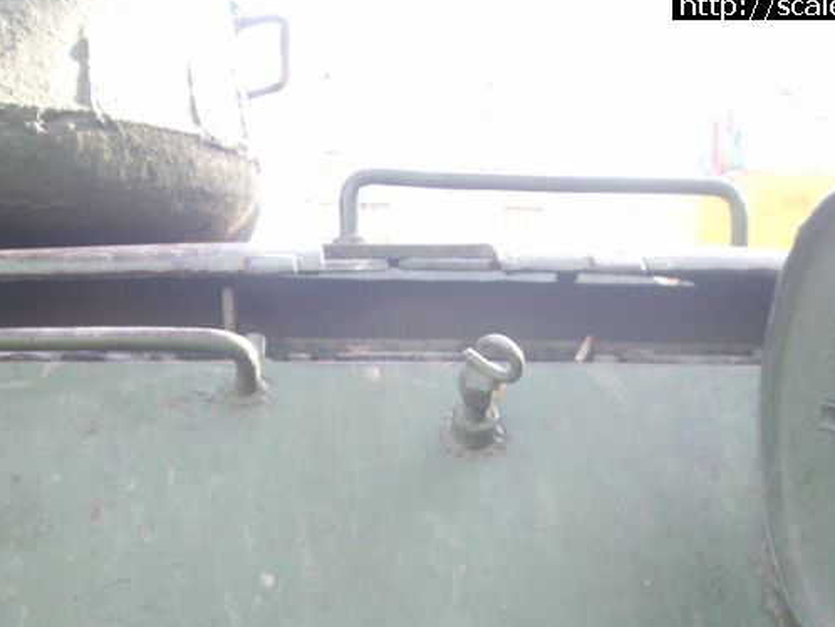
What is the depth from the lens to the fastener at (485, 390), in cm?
148.9
